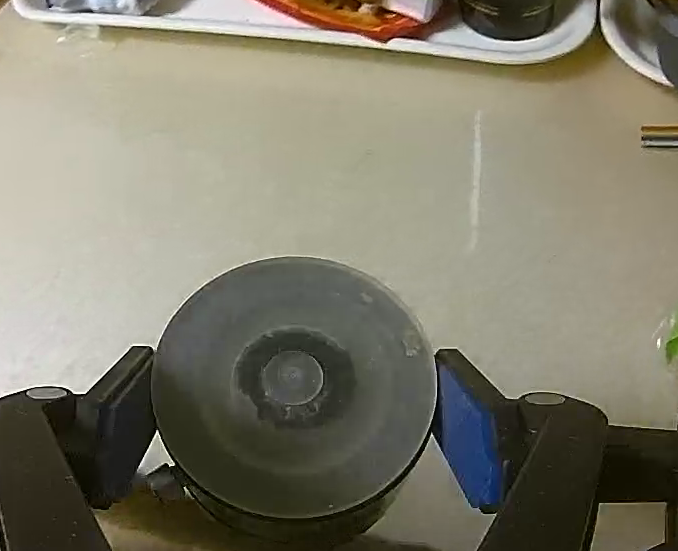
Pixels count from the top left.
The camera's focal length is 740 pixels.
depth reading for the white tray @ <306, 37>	17 in
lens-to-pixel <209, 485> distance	5 in
